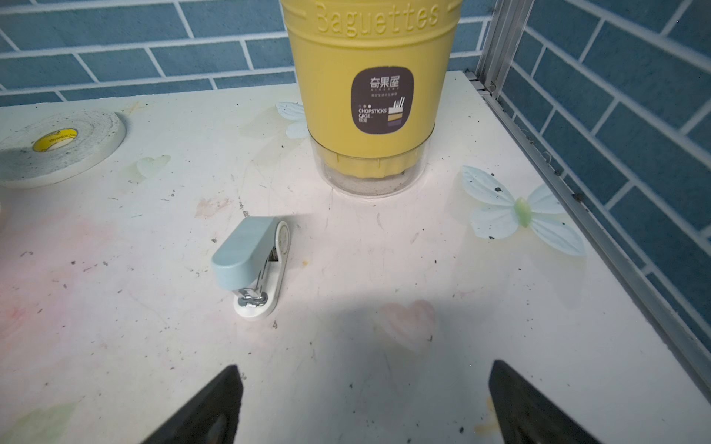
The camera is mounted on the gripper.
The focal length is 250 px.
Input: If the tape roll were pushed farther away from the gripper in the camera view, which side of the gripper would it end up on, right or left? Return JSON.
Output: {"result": "left"}
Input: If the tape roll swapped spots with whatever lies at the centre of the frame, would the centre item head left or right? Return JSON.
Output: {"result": "left"}
